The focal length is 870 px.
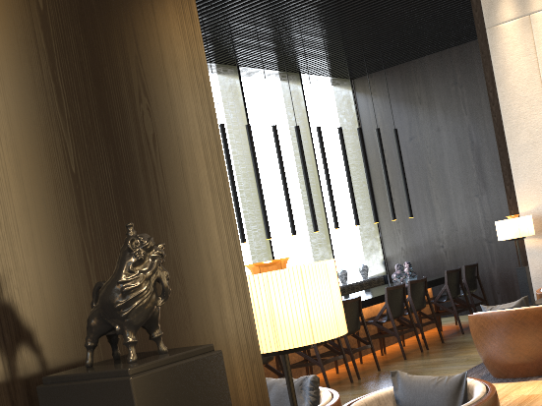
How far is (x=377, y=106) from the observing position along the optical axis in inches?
546

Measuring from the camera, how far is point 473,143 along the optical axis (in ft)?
42.7

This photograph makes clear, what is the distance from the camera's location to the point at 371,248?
1374cm

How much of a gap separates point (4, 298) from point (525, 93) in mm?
8668

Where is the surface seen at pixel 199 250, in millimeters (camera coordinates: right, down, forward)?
(-167, 110, 2013)

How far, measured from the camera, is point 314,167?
41.9 ft

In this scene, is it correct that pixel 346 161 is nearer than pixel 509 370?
No

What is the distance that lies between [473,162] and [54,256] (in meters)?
11.9

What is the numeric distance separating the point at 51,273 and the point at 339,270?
11.6 metres

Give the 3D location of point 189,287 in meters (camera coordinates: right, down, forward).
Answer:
(-0.19, 0.19, 1.96)

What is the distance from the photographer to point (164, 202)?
1.95 m

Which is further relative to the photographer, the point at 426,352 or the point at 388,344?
the point at 388,344

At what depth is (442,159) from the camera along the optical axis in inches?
523

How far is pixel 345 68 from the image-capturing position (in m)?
13.1

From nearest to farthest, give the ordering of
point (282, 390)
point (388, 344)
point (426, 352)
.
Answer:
point (282, 390) < point (426, 352) < point (388, 344)

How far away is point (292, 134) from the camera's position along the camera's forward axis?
12.5 m

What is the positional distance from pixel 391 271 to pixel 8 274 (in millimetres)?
12551

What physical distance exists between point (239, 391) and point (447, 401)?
2.37 m

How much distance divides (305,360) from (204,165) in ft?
22.9

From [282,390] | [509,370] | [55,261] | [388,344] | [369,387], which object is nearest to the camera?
[55,261]

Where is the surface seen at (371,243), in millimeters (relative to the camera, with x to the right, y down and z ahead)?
(1599, 652, 13988)

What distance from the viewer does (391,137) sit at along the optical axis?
1376cm

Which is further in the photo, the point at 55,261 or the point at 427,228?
the point at 427,228
